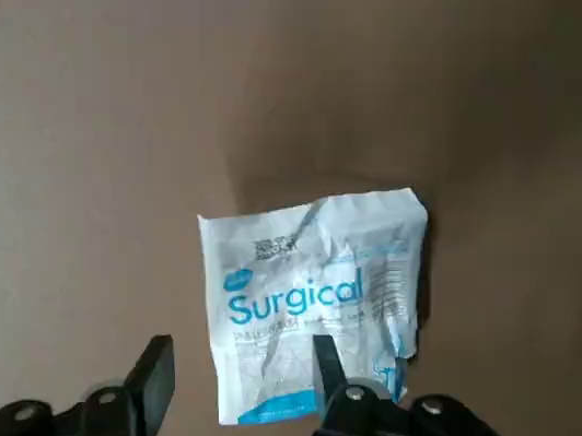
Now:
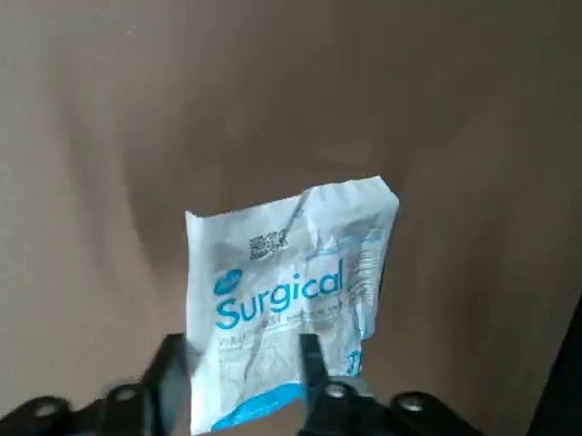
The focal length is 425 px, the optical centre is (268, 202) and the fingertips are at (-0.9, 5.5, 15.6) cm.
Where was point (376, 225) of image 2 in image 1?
[401, 237]
